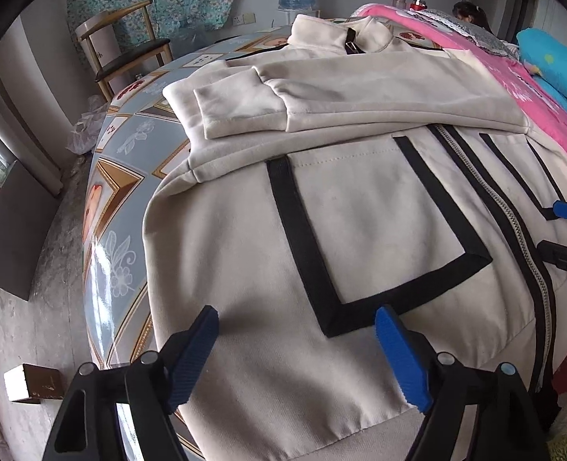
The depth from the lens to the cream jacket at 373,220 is 14.1 cm.
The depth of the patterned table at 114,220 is 17.2 cm.
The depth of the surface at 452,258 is 12.1 cm.
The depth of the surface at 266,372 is 10.2 cm.
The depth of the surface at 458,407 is 4.1 cm.
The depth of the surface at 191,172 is 16.2 cm.
